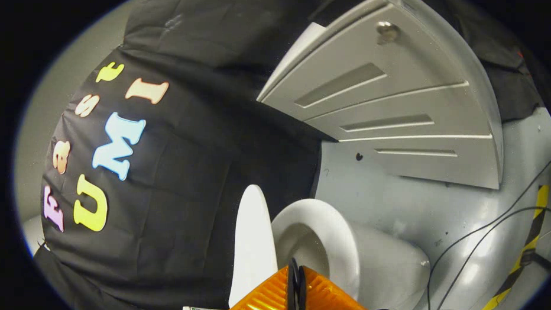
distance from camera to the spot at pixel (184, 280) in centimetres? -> 66.4 cm.
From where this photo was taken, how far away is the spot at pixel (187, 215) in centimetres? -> 72.4 cm.
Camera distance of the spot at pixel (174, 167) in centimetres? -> 73.3 cm.
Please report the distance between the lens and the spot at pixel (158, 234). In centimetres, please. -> 67.0 cm.
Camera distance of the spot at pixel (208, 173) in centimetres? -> 77.5 cm.
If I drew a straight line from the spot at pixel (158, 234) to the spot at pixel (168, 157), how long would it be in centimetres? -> 38.3 cm.
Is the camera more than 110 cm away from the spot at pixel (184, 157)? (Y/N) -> N.
